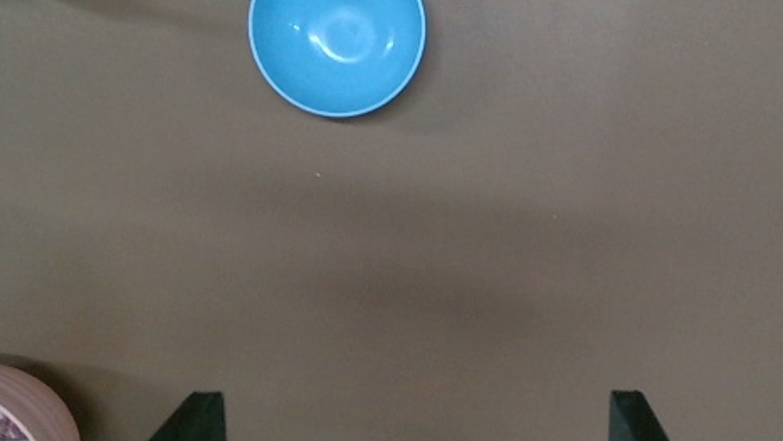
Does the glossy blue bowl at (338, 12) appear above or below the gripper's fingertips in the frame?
above
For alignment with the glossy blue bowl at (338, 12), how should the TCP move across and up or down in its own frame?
90 mm to the left; 149 mm up
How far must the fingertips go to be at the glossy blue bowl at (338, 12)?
418 mm
